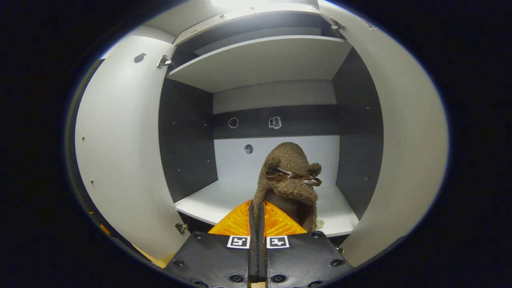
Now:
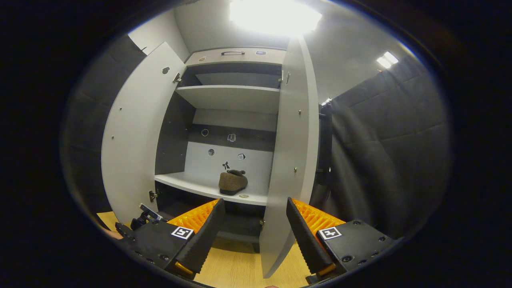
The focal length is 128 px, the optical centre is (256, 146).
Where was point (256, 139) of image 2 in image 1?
[312, 120]
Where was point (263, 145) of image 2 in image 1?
[322, 125]
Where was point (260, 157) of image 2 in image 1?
[323, 146]
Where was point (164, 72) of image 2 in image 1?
[137, 60]
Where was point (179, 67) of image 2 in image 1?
[162, 48]
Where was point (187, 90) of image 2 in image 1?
[184, 70]
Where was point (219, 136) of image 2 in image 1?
[254, 124]
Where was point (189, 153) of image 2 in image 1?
[219, 156]
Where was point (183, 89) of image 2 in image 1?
[178, 70]
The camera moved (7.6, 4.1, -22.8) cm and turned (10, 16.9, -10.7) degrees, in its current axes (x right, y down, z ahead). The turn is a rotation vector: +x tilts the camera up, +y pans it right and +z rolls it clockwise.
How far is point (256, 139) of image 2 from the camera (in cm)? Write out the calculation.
In image 1: (312, 120)
Lens distortion: too large to triangulate
Depth: about 68.2 cm
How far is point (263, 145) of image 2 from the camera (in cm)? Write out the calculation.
In image 1: (322, 125)
Lens distortion: too large to triangulate
Depth: about 67.9 cm
